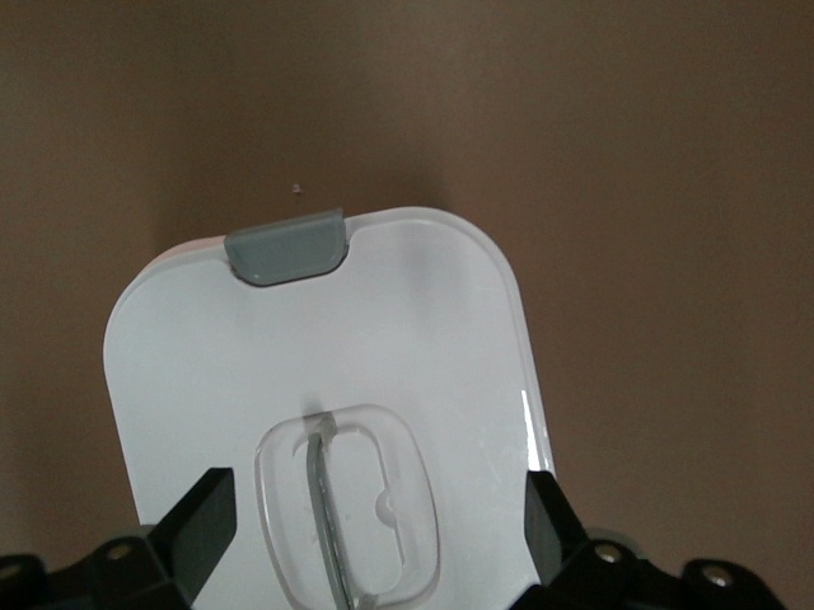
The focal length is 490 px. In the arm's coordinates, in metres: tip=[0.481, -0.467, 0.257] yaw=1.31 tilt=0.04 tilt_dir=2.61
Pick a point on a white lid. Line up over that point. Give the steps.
White lid: at (382, 332)
Going straight down, the gripper lands at: (390, 413)
Error right in the image ≈ -0.004 m
Error up in the image ≈ 0.045 m
Image right, in the arm's axes = (cos(yaw), sin(yaw)) = (cos(1.31), sin(1.31)) = (0.258, 0.966)
Image up, in the arm's axes = (-sin(yaw), cos(yaw)) = (-0.966, 0.258)
Move = error right × image right + error up × image up = -0.004 × (0.258, 0.966) + 0.045 × (-0.966, 0.258) = (-0.045, 0.008) m
New position = tip + move = (0.481, -0.467) + (-0.045, 0.008) = (0.436, -0.459) m
Distance to move = √((-0.045)² + 0.008²) = 0.046 m
Lined up before the move (within 0.02 m)? 0.046 ≥ 0.02, so no
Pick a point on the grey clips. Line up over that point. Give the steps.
Grey clips: at (285, 245)
Going straight down, the gripper lands at: (390, 413)
Error right in the image ≈ -0.054 m
Error up in the image ≈ 0.092 m
Image right, in the arm's axes = (cos(yaw), sin(yaw)) = (cos(1.31), sin(1.31)) = (0.258, 0.966)
Image up, in the arm's axes = (-sin(yaw), cos(yaw)) = (-0.966, 0.258)
Move = error right × image right + error up × image up = -0.054 × (0.258, 0.966) + 0.092 × (-0.966, 0.258) = (-0.103, -0.028) m
New position = tip + move = (0.481, -0.467) + (-0.103, -0.028) = (0.378, -0.495) m
Distance to move = √((-0.103)² + (-0.028)²) = 0.107 m
Lined up before the move (within 0.02 m)? 0.107 ≥ 0.02, so no
